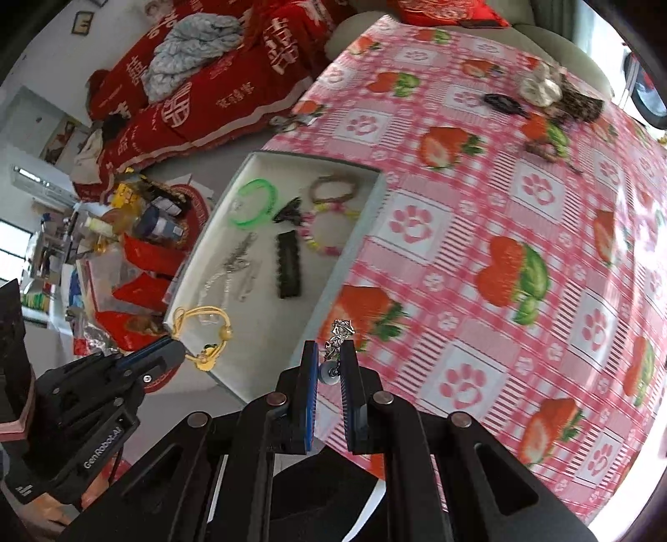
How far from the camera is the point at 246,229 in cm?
33.3

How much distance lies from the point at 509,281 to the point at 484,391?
0.113 metres

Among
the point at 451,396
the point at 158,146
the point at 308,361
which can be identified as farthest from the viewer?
the point at 158,146

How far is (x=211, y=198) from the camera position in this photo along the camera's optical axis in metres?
1.192

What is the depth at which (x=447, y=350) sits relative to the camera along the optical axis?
0.732 feet

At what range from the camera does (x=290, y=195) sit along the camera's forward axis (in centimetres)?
32.0

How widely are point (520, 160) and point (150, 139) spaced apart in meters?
1.775

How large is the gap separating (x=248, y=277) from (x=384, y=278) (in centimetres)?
16.7

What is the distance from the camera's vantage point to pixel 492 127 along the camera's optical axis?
24.6cm

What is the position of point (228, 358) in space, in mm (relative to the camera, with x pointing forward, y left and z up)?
(299, 124, -93)

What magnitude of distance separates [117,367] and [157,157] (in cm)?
179.6

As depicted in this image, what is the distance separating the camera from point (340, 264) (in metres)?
0.244

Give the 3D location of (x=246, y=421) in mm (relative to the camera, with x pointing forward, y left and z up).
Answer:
(67, 24, -41)

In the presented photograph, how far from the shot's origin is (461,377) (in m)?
0.212

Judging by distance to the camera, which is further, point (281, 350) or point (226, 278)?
point (226, 278)

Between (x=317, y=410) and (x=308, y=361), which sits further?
(x=317, y=410)

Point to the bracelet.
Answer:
(204, 329)

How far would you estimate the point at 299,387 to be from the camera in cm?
8.6
